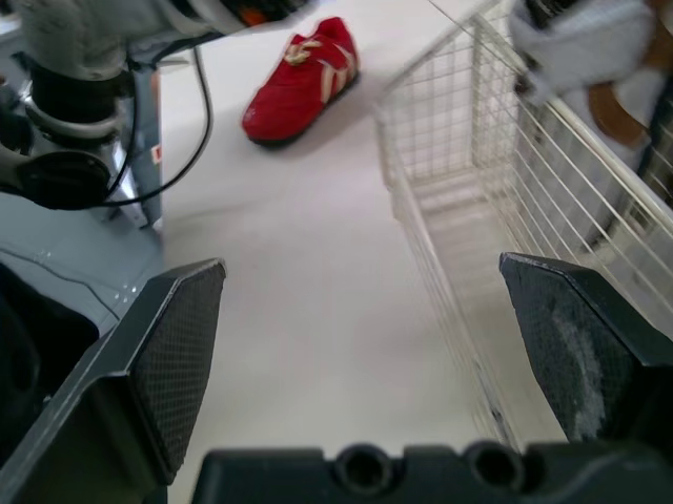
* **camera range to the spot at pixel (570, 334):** 7.2 centimeters
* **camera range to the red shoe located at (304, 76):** 40.8 centimeters
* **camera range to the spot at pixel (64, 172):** 31.1 centimeters
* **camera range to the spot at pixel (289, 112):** 40.2 centimeters
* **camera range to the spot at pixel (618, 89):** 16.7 centimeters
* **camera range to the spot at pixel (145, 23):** 24.9 centimeters
